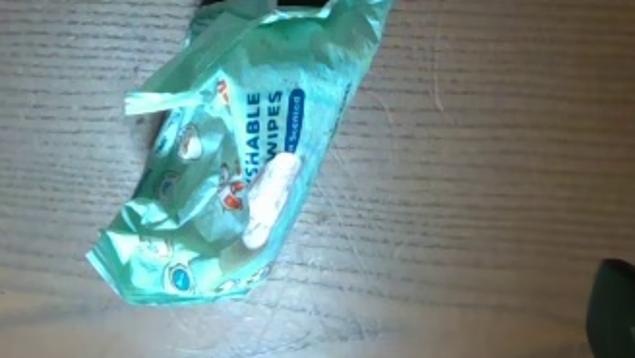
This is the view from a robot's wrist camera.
lateral gap from the gripper to the green packet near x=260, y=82 = Right 0.2 cm
camera range to the green packet = 15.6 cm
gripper-frame vertical shift to the green packet = Up 1.0 cm
